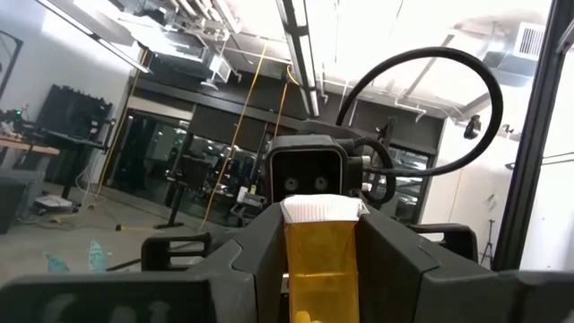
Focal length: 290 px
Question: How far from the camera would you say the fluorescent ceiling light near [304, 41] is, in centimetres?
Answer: 285.9

